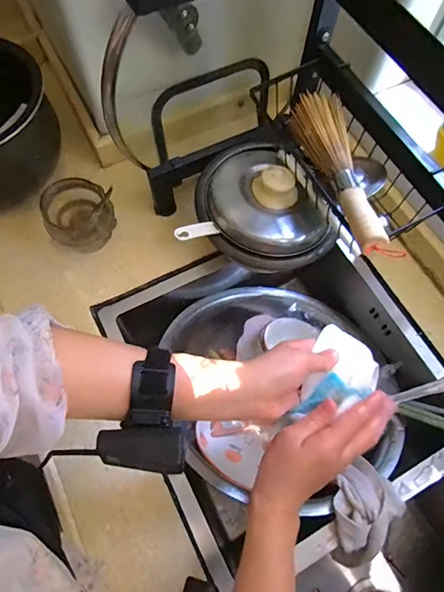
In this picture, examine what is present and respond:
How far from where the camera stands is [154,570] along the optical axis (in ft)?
1.447

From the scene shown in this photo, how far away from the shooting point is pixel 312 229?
0.504m

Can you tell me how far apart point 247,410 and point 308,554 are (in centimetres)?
22.4

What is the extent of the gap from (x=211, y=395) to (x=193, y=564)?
0.764ft

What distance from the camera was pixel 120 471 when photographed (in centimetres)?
48.0

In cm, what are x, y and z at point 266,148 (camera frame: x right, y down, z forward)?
(6.4, -21.3, 56.8)

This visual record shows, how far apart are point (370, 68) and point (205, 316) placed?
0.438m

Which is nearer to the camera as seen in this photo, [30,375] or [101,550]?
[30,375]

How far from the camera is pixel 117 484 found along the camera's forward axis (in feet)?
1.557

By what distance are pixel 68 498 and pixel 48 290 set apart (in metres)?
0.275

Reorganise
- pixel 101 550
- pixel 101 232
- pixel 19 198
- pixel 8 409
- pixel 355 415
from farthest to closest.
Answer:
pixel 19 198 > pixel 101 232 > pixel 101 550 > pixel 355 415 > pixel 8 409

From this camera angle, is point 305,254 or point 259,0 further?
point 259,0

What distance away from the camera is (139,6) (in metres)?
0.216

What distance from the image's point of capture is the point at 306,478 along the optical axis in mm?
369

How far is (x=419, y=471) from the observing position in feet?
1.639

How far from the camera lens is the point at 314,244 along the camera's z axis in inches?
20.40

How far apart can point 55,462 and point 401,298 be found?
528mm

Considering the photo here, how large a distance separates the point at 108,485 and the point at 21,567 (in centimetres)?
18.0

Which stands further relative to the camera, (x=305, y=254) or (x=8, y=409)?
(x=305, y=254)

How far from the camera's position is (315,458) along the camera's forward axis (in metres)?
0.366

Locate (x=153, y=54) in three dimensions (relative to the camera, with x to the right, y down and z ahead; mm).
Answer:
(-96, -342, 559)

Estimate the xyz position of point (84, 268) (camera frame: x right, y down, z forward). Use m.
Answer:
(-0.204, -0.041, 0.587)

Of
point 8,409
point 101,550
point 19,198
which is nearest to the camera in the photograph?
point 8,409
